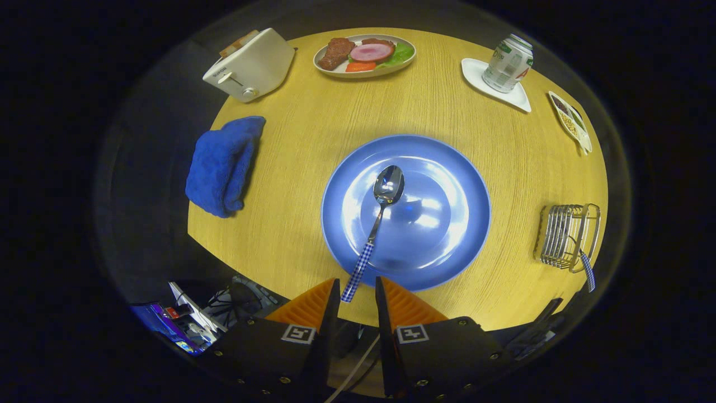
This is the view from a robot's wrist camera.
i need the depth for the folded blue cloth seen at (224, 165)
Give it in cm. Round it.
Around 22 cm
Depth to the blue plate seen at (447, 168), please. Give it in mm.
Around 208 mm
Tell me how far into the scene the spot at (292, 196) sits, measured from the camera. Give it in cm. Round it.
Around 26 cm
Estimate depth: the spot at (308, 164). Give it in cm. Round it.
Around 26 cm
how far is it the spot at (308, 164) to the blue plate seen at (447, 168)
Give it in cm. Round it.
Around 19 cm
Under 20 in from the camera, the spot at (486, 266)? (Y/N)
Y
